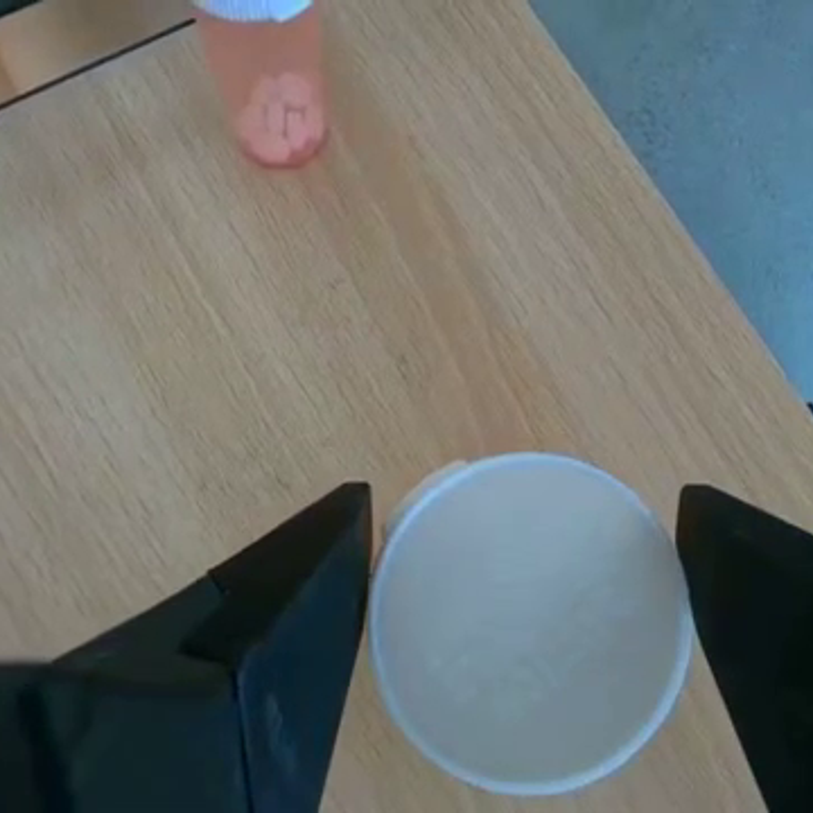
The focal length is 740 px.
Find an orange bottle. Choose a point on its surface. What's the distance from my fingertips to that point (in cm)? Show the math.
Where the fingertips would meet: at (523, 529), depth ≈ 10.9 cm
Orange bottle: at (260, 35), depth ≈ 13.0 cm
Forward = object depth - fingertip depth = 13.0 - 10.9 = 2.1 cm
Right of the fingertips ≈ -4.5 cm
Down from the fingertips ≈ -8.4 cm
Total distance = √(forward² + right² + down²) = √(2.1² + (-4.5)² + (-8.4)²) = 9.8 cm
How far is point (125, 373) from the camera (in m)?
0.161
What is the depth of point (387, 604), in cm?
9.4
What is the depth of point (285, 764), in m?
0.069
